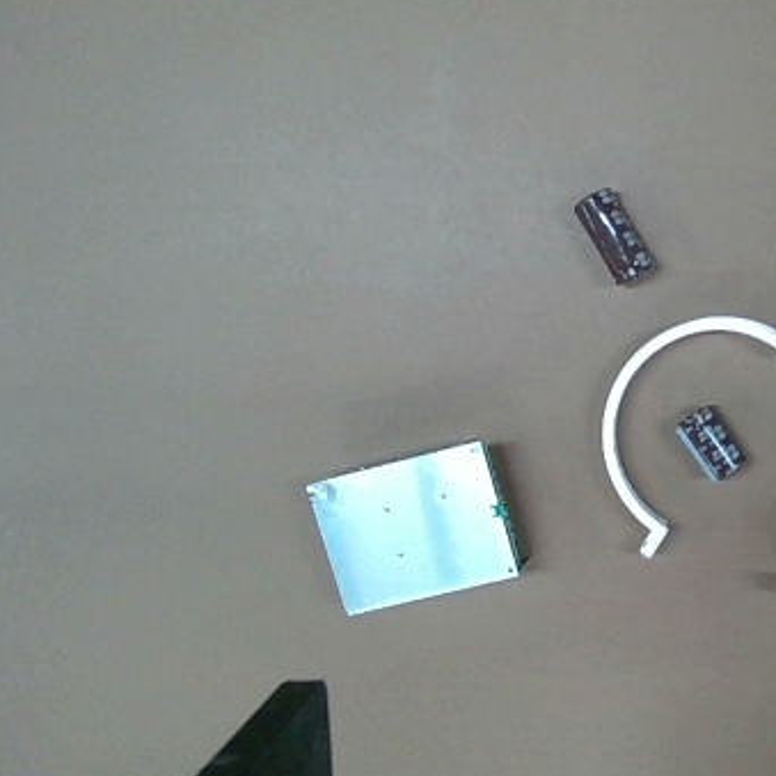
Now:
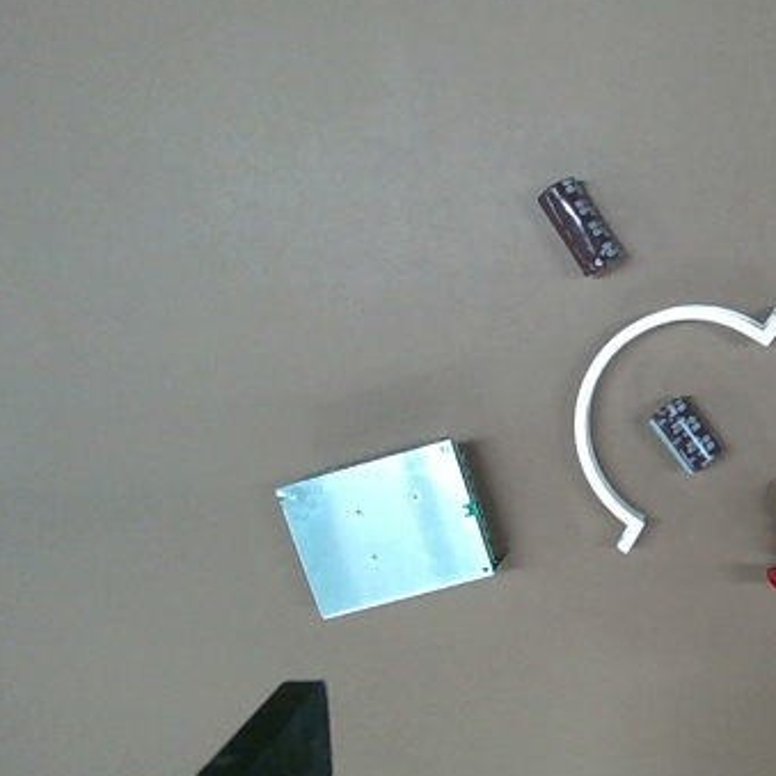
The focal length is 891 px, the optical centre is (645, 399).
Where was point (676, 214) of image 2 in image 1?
[708, 227]
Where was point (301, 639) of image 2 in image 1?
[324, 636]
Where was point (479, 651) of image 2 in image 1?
[500, 652]
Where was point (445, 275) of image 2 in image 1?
[480, 281]
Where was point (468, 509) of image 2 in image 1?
[495, 510]
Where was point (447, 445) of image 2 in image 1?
[477, 446]
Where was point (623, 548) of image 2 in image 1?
[646, 553]
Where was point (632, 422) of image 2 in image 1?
[659, 429]
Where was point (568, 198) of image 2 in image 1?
[604, 208]
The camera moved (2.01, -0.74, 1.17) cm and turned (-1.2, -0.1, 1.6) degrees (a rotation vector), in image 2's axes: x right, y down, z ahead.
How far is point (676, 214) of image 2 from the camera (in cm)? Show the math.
Match in image 1: (708, 227)
Lens distortion: small
Corrected for the turn = (708, 227) rotated by (1.2, 0.1, -1.6) degrees = (705, 206)
Parallax in x = 705 - 676 = 29 px
Pixels from centre = 705 - 645 = 60 px
Depth = (focal length * move right - pixels from centre * move ahead) / parallax = (891 * 2.01 - 60 * 1.17) / 29 = (1790.91 - 70.2) / 29 = 1720.71 / 29 = 59.3 cm
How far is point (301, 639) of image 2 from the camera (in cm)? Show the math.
Match in image 1: (324, 636)
Lens distortion: small
Corrected for the turn = (324, 636) rotated by (1.2, 0.1, -1.6) degrees = (334, 625)
Parallax in x = 334 - 301 = 33 px
Pixels from centre = 334 - 645 = -311 px
Depth = (focal length * move right - pixels from centre * move ahead) / parallax = (891 * 2.01 - (-311) * 1.17) / 33 = (1790.91 - (-363.87)) / 33 = 2154.78 / 33 = 65.3 cm
